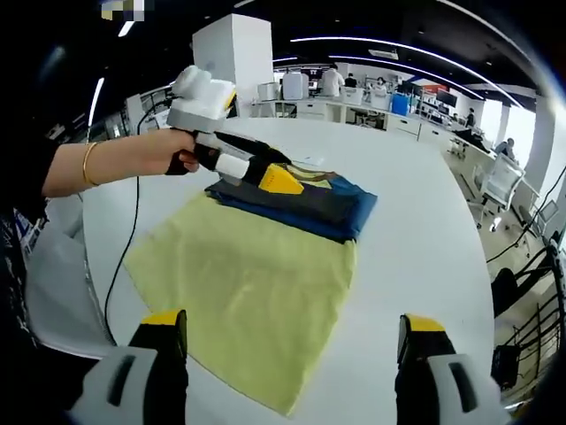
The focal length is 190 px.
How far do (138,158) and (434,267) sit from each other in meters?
0.422

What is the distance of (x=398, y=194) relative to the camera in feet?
1.190

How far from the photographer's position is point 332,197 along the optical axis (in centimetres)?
34.5

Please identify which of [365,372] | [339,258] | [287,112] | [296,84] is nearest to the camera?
[365,372]

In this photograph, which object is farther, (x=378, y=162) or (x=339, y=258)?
(x=378, y=162)

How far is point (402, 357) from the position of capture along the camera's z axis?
63 millimetres

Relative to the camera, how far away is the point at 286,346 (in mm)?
166

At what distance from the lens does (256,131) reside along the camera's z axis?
781mm

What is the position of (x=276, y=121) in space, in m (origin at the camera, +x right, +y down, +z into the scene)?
(-0.079, -0.596, 0.932)

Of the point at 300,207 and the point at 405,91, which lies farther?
the point at 405,91

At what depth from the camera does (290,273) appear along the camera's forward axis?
235 mm

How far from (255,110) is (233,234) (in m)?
2.951

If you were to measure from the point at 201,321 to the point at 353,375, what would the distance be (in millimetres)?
181

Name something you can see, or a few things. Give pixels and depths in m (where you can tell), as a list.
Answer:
- white table (424, 221): 0.295 m
- yellow-green template cloth (248, 283): 0.225 m
- folded dark-blue garment (311, 205): 0.328 m
- black cable (133, 230)

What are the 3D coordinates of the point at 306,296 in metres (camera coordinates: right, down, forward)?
(0.019, 0.082, 0.210)

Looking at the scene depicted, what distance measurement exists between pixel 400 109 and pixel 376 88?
1.209 feet

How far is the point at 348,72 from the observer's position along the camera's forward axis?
4.588 meters

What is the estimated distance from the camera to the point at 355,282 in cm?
22.0
